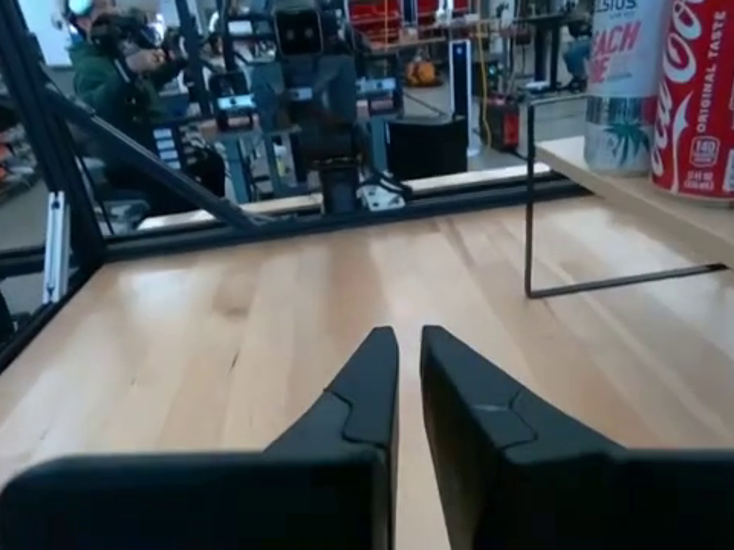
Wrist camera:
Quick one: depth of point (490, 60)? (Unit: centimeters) roughly 404.7 centimeters
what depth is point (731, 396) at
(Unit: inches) roughly 13.2 inches
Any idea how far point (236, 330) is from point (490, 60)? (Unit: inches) roughly 163.2 inches
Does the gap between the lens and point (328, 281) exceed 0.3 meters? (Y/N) Y
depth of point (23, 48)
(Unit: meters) roughly 0.557 meters
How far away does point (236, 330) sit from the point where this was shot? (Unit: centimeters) roughly 48.5 centimeters
